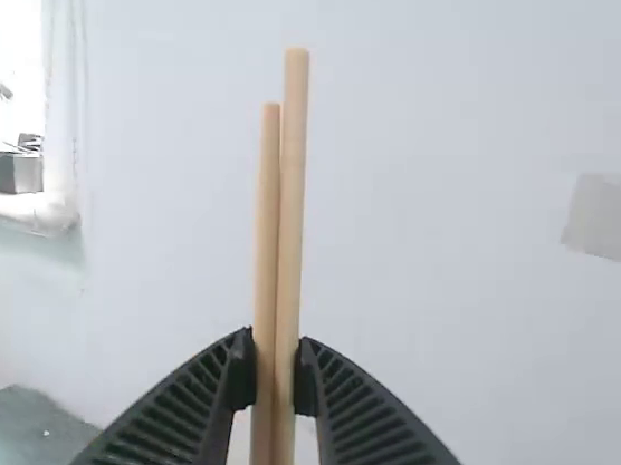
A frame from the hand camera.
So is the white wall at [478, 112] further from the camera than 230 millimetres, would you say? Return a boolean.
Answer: true
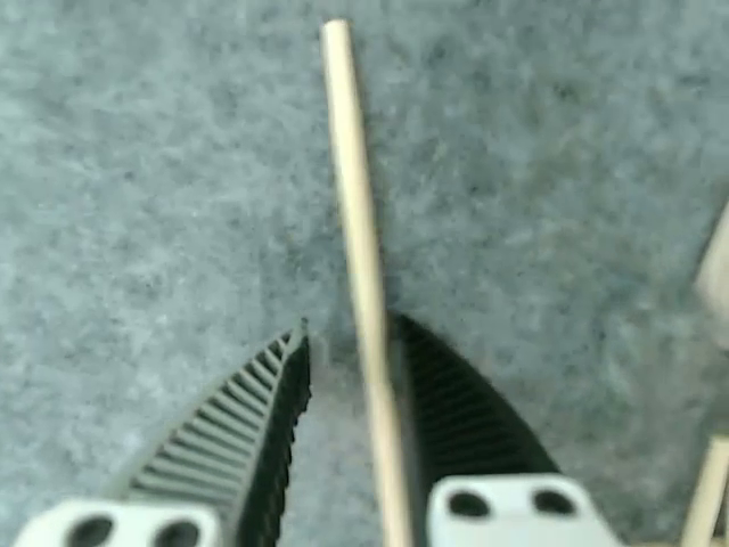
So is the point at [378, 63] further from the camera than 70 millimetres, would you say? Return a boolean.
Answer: true
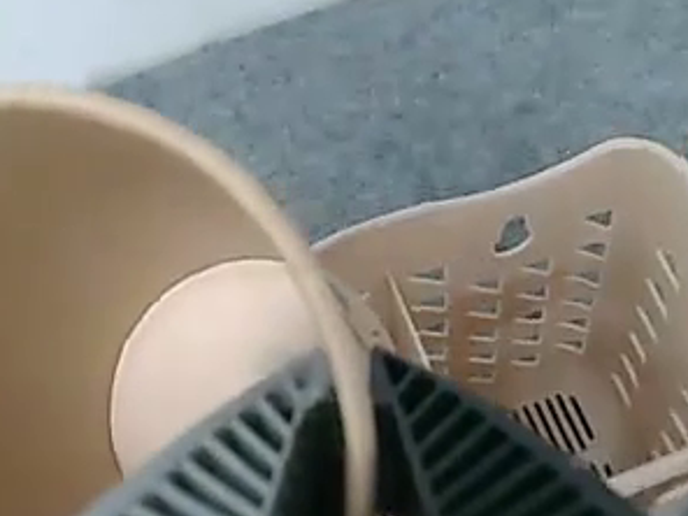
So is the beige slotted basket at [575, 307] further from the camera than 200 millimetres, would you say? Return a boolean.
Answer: true
